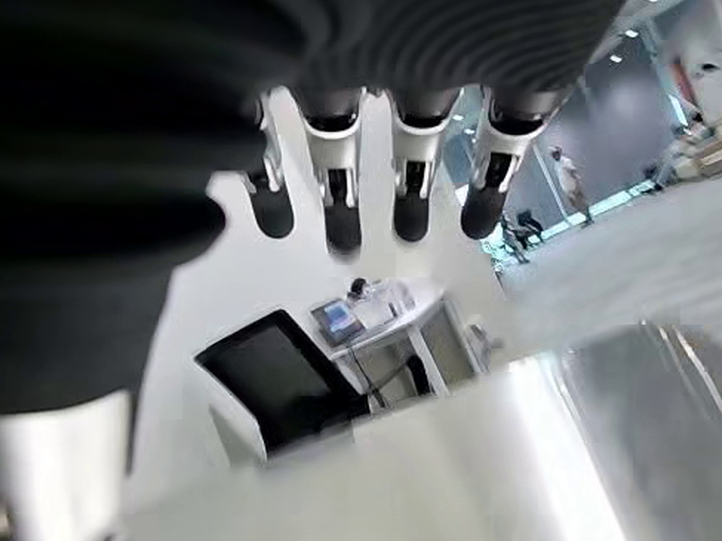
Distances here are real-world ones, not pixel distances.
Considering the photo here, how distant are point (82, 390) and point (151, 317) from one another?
1.3cm

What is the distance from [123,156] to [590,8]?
66 millimetres

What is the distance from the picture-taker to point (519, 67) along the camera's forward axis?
0.270 ft

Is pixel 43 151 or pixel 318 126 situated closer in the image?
pixel 43 151

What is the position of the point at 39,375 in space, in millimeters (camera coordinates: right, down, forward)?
(-39, 13, 57)

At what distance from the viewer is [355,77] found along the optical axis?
0.265 feet

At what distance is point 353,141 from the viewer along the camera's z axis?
0.16 metres

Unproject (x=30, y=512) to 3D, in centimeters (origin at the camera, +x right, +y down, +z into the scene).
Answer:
(-4.5, 3.3, 6.2)

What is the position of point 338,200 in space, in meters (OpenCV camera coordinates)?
(-0.008, -0.027, 0.186)

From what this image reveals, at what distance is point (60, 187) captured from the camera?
5.1 centimetres

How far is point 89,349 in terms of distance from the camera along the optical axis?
5.9 centimetres

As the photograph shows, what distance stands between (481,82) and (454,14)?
0.72 inches

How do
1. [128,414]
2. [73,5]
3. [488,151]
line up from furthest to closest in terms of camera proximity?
[488,151]
[128,414]
[73,5]

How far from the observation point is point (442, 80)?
0.08m

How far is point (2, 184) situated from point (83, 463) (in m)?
0.04

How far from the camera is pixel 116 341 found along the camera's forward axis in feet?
0.20

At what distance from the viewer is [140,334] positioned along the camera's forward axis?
0.06 metres

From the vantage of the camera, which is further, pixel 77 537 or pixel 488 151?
pixel 488 151

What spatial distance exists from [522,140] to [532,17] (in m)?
0.07

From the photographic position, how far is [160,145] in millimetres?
53

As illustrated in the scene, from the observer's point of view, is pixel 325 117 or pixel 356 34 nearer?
pixel 356 34

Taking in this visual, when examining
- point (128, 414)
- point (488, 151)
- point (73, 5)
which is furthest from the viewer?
point (488, 151)

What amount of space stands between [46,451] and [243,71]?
54 millimetres
